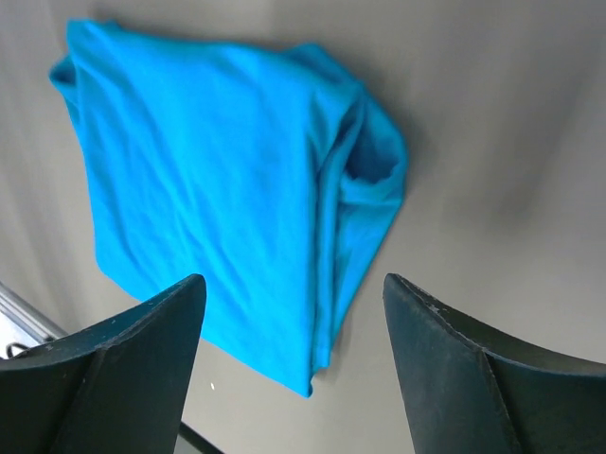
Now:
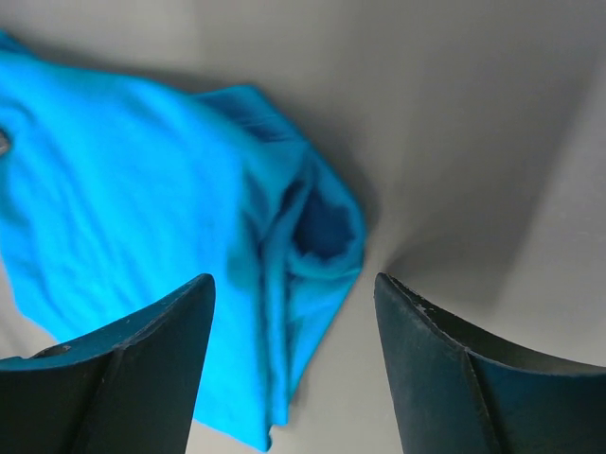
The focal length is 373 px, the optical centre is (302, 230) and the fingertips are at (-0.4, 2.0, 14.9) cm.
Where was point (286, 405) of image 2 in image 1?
[329, 345]
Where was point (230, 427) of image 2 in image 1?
[276, 368]
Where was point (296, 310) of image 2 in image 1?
[344, 243]
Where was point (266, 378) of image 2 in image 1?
[313, 313]
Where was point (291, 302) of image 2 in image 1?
[340, 234]
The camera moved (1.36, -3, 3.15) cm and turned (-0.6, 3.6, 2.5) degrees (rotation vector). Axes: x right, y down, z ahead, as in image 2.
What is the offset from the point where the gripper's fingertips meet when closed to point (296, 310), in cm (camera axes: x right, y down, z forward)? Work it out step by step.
Match in image 1: (344, 243)
Lens distortion: small
Corrected for the turn = (344, 243) rotated by (0.6, -3.6, -2.5) degrees = (321, 238)
Parallax in y = 238 - 310 = -72 px
Pixels from centre = 238 - 230 = 8 px
Depth = (focal length * move down - pixels from centre * move ahead) / parallax = (373 * (-3) - 8 * 3.15) / (-72) = (-1119 - 25.2) / (-72) = -1144.2 / (-72) = 15.9 cm
Right of the camera = (x - centre x) * depth / focal length = (296 - 302) * 15.9 / 373 = -0.3 cm
Down from the camera = (y - centre y) * depth / focal length = (310 - 230) * 15.9 / 373 = 3.4 cm
From the fingertips = (right, down, depth) - fingertips = (-0.3, 3.4, 15.9) - (-0.4, 2.0, 14.9) = (0.1, 1.4, 1.0) cm
Would the fingertips close on that exact spot? maybe
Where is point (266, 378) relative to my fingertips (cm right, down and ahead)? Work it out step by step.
Match in image 1: (313, 313)
Lens distortion: small
Corrected for the turn = (313, 313) rotated by (0.6, -3.6, -2.5) degrees = (293, 309)
Parallax in y = 309 - 378 = -69 px
Pixels from centre = 309 - 230 = 79 px
Depth = (focal length * move down - pixels from centre * move ahead) / parallax = (373 * (-3) - 79 * 3.15) / (-69) = (-1119 - 248.85) / (-69) = -1367.85 / (-69) = 19.8 cm
Right of the camera = (x - centre x) * depth / focal length = (266 - 302) * 19.8 / 373 = -1.9 cm
Down from the camera = (y - centre y) * depth / focal length = (378 - 230) * 19.8 / 373 = 7.9 cm
From the fingertips = (right, down, depth) - fingertips = (-1.9, 7.9, 19.8) - (-0.4, 2.0, 14.9) = (-1.5, 5.9, 4.9) cm
Would the fingertips close on that exact spot? no
